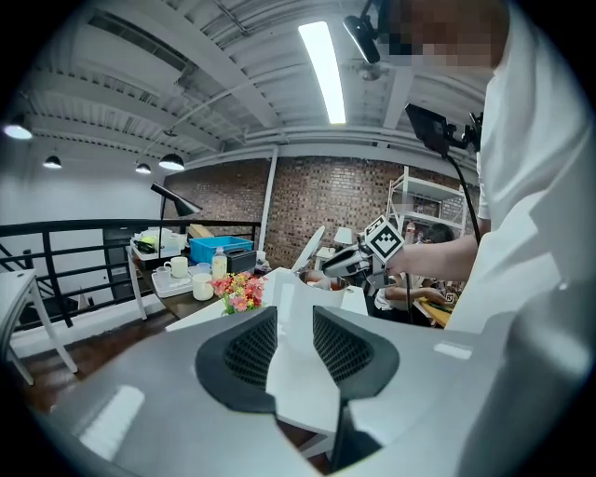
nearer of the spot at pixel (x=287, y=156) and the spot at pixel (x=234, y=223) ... spot at pixel (x=234, y=223)
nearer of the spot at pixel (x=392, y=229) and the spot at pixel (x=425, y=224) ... spot at pixel (x=392, y=229)
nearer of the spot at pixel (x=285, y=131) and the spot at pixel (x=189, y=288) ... spot at pixel (x=189, y=288)
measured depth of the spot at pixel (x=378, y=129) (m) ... 1.5
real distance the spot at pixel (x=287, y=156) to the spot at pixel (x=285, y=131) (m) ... 0.6
